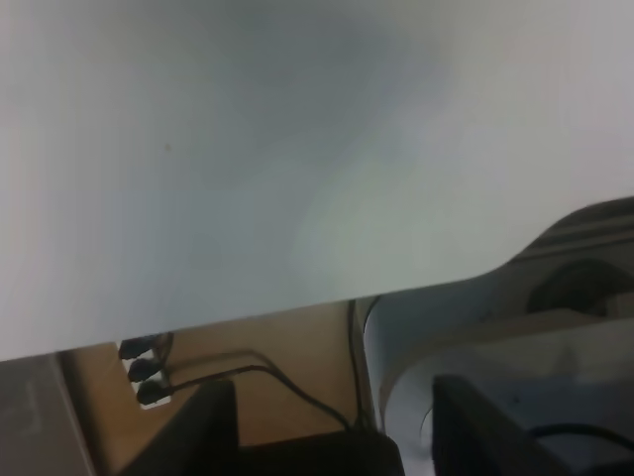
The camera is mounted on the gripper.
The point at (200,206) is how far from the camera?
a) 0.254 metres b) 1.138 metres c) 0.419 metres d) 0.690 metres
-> a)
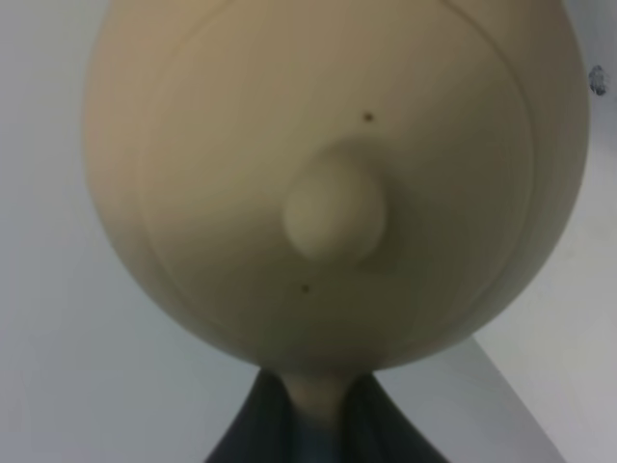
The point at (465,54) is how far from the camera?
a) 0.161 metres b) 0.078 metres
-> b)
